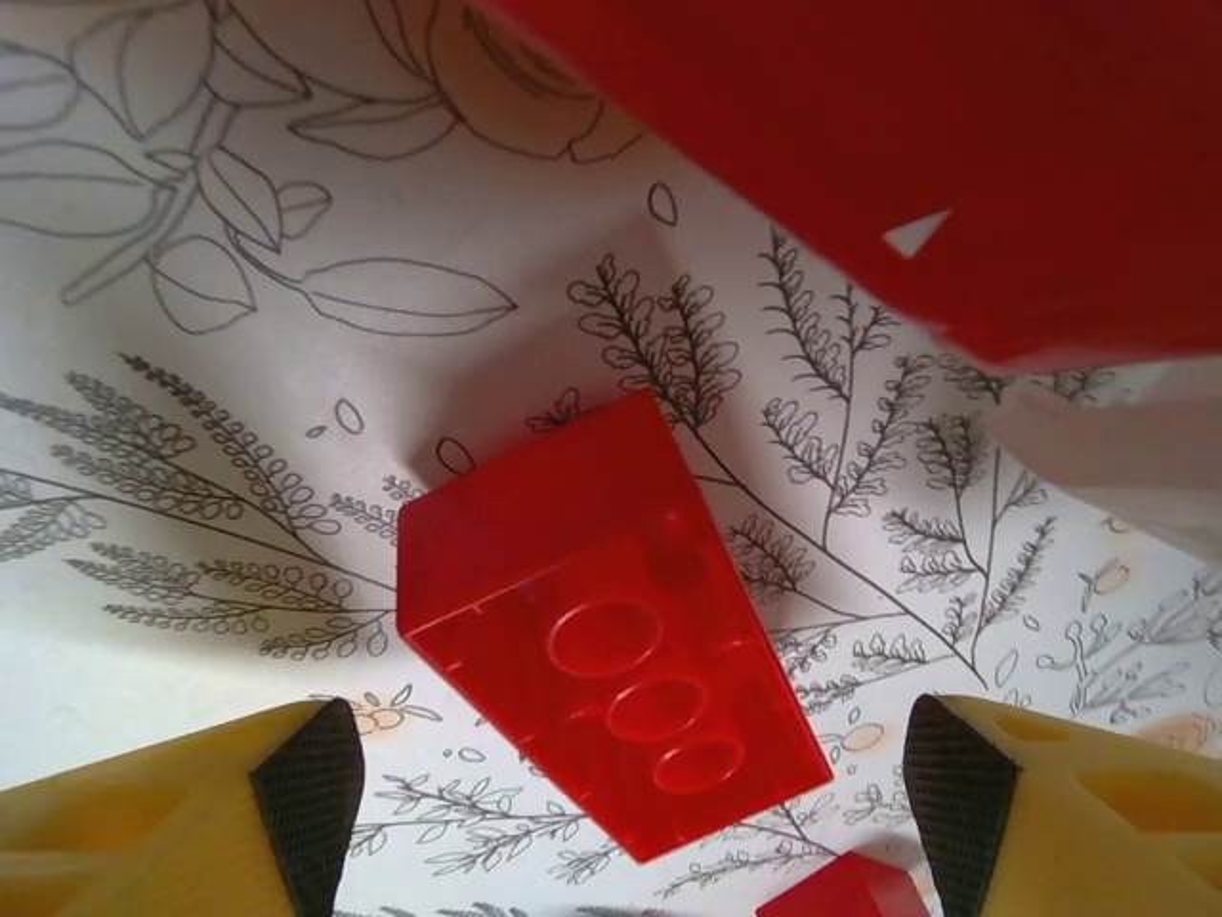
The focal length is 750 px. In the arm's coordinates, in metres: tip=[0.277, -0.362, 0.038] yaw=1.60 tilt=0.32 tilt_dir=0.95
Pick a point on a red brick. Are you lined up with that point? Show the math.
Red brick: pixel (608, 667)
Spot straight below the gripper: (631, 732)
Offset right in the image ≈ -0.003 m
Offset up in the image ≈ 0.016 m
Image right, in the arm's axes = (cos(yaw), sin(yaw)) = (cos(1.60), sin(1.60)) = (-0.029, 1.000)
Image up, in the arm's axes = (-sin(yaw), cos(yaw)) = (-1.000, -0.029)
Move = offset right × image right + offset up × image up = -0.003 × (-0.029, 1.000) + 0.016 × (-1.000, -0.029) = (-0.016, -0.003) m
New position = tip + move = (0.277, -0.362) + (-0.016, -0.003) = (0.261, -0.365) m
Length of the move = √((-0.016)² + (-0.003)²) = 0.016 m
Lined up (within 0.02 m)? 0.016 < 0.02, so yes
